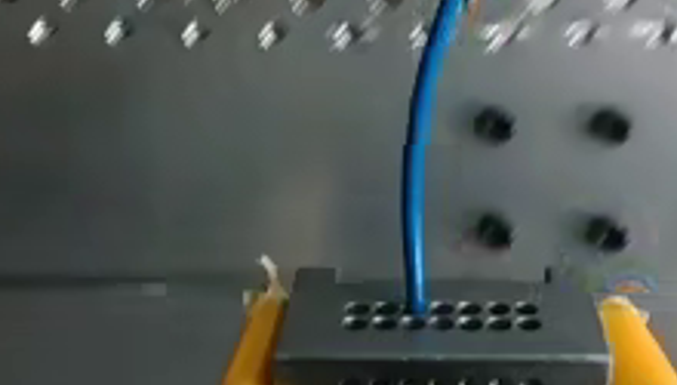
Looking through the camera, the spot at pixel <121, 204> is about 10 in away.
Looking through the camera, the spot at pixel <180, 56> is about 10 in away.
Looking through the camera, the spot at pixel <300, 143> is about 10 in away.
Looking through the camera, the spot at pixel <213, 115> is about 10 in away.
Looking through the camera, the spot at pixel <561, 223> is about 10 in away.
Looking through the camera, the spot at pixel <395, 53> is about 10 in away.
